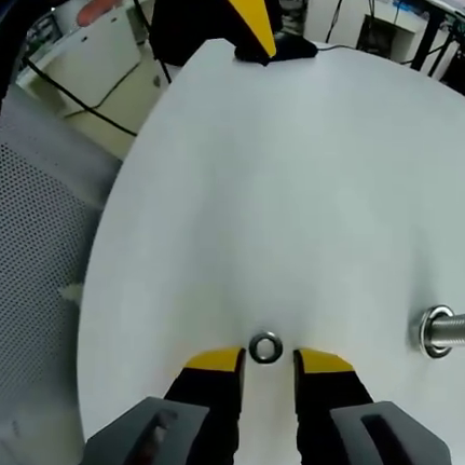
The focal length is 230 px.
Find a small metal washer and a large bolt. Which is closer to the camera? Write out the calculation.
Small metal washer: pixel (264, 337), depth ≈ 12.2 cm
Large bolt: pixel (443, 331), depth ≈ 9.2 cm
Depths: 9.2 < 12.2
Closer to the camera: large bolt
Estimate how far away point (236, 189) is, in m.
0.15
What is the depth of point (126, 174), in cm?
15.9
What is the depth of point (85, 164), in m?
0.14
